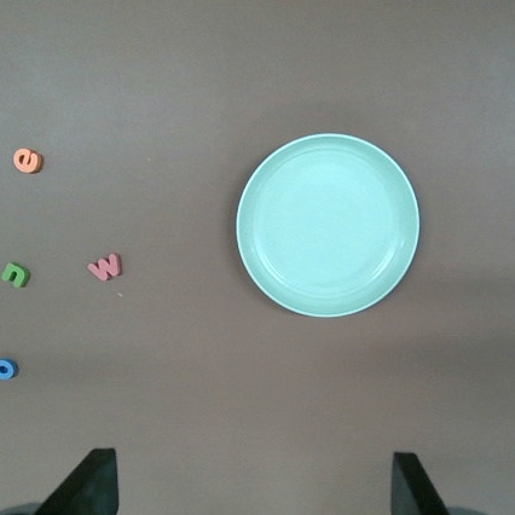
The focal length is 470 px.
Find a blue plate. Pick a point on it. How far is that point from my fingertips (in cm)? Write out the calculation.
Where the fingertips would meet: at (258, 462), depth ≈ 16.4 cm
Blue plate: at (328, 220), depth ≈ 52.5 cm
Ahead = object depth - fingertip depth = 52.5 - 16.4 = 36.1 cm
Right of the fingertips ≈ 5.4 cm
Down from the fingertips ≈ -14.0 cm
Distance = √(ahead² + right² + down²) = √(36.1² + 5.4² + (-14.0)²) = 39.1 cm
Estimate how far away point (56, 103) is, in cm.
49.8
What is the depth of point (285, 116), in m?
0.50
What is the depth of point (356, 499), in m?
0.61
